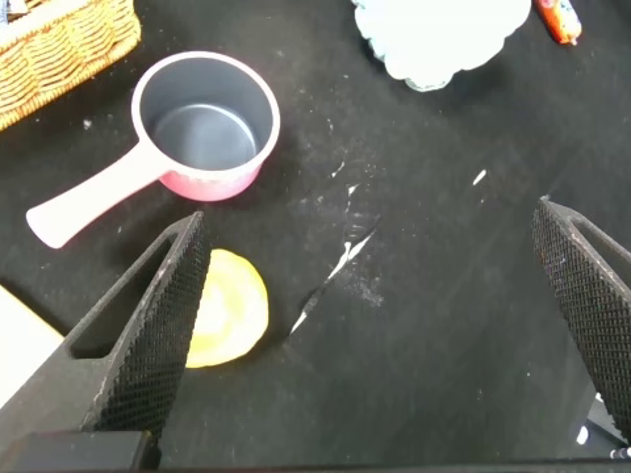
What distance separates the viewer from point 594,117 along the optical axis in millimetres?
457

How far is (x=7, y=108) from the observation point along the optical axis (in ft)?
0.888

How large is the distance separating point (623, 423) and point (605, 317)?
21 millimetres

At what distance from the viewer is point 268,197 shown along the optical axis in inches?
12.60

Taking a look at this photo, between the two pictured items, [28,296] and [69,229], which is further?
[28,296]

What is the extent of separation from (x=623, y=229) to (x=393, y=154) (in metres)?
0.268

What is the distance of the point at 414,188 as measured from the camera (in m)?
0.360

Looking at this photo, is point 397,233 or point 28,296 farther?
point 397,233

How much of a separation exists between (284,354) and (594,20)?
55.5 cm

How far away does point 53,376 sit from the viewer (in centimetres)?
7.1

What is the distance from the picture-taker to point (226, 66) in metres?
0.283

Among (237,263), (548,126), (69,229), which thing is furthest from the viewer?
(548,126)

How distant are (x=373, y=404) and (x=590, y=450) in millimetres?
212

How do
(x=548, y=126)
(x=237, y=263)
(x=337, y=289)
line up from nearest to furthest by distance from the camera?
(x=237, y=263), (x=337, y=289), (x=548, y=126)

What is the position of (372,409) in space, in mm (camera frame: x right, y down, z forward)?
(41, 122, 297)

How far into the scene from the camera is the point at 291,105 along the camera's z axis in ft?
1.141

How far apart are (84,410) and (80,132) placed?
0.912 feet

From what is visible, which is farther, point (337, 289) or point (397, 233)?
point (397, 233)

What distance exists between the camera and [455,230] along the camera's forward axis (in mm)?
361

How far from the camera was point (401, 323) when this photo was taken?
12.67 inches

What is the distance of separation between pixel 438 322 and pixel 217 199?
0.193 m

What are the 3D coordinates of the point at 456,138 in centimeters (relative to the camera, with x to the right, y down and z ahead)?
(13.3, -9.2, 39.0)

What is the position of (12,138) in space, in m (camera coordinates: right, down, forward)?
(-0.195, -0.063, 0.281)
